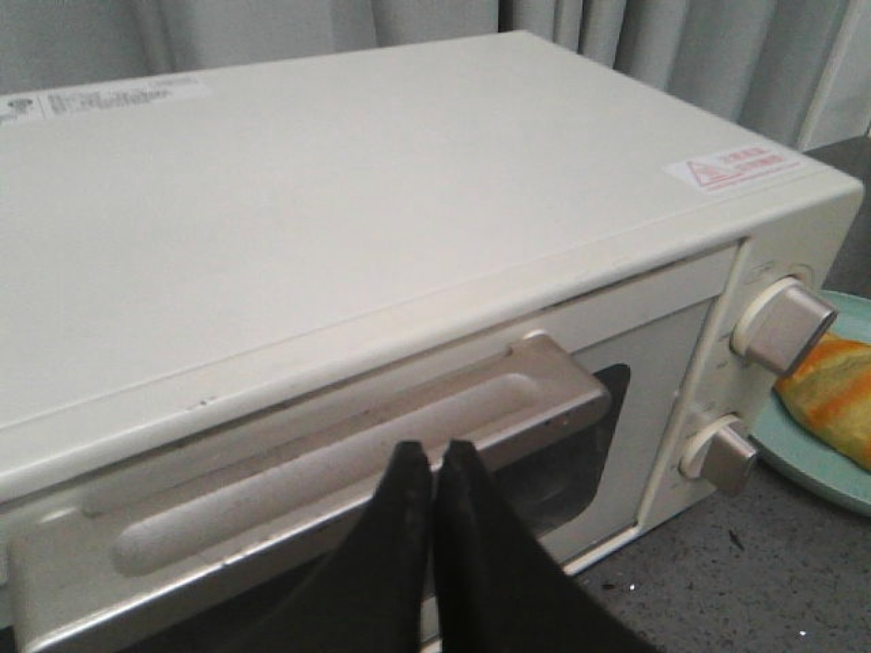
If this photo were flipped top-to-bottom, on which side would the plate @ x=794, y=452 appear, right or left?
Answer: right
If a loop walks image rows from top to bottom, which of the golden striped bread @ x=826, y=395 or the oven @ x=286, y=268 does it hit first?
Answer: the oven
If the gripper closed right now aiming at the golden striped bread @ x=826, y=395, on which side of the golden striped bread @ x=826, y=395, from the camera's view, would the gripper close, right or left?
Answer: left
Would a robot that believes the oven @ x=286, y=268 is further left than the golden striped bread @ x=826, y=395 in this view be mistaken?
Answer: no
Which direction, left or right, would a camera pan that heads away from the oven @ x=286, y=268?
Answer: right
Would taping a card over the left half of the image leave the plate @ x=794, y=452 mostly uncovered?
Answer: yes
